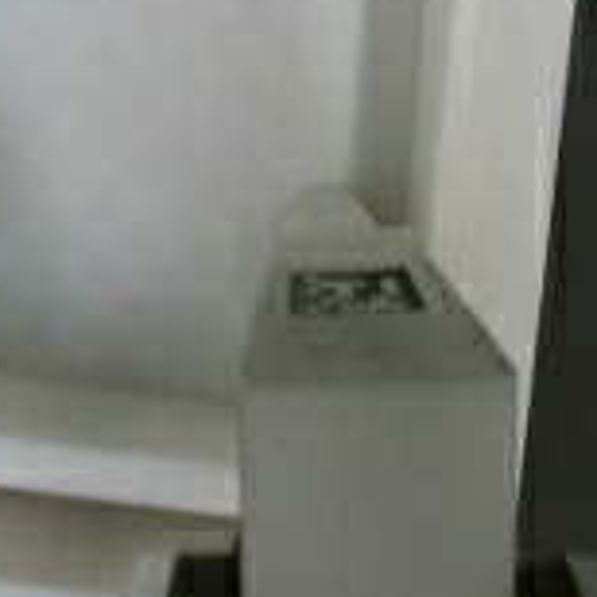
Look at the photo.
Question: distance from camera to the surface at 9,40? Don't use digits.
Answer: Fifteen centimetres

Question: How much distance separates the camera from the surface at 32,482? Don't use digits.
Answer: Fourteen centimetres

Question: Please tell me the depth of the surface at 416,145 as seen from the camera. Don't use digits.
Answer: Fifteen centimetres

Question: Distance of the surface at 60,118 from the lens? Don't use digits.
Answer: Fifteen centimetres

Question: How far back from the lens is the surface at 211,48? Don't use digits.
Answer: Fifteen centimetres

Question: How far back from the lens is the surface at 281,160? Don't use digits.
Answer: Sixteen centimetres

